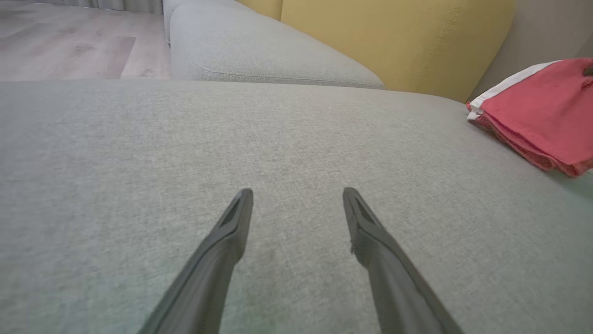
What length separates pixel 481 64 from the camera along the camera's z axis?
66.3 centimetres

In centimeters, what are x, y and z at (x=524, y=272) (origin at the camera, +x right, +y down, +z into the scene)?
(14.7, 6.1, 13.8)

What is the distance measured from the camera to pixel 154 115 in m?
0.183

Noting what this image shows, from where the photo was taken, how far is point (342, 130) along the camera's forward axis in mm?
222

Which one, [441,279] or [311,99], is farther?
[311,99]

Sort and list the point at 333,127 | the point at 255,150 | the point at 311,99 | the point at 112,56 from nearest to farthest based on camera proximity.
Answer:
the point at 255,150, the point at 333,127, the point at 311,99, the point at 112,56

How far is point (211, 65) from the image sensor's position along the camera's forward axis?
0.462 meters

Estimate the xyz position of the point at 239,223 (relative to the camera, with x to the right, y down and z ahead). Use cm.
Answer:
(-2.0, 1.6, 8.1)

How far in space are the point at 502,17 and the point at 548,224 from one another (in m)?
0.711

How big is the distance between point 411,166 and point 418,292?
15.6 centimetres

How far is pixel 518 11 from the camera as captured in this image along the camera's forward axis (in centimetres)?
63.1

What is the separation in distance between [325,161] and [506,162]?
240mm

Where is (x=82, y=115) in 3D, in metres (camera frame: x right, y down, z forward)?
(-0.164, -0.048, 0.167)

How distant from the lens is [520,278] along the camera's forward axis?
134 mm

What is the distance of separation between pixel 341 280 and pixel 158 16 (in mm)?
3441

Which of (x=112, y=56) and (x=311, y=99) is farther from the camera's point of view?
(x=112, y=56)

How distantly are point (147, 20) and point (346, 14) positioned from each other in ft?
7.894

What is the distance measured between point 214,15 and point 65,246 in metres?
0.987

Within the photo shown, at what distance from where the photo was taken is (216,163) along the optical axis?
0.150m

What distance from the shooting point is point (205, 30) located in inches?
24.48

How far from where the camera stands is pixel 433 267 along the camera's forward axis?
125mm

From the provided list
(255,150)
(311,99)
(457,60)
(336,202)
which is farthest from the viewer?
(457,60)

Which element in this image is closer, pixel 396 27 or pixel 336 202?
pixel 336 202
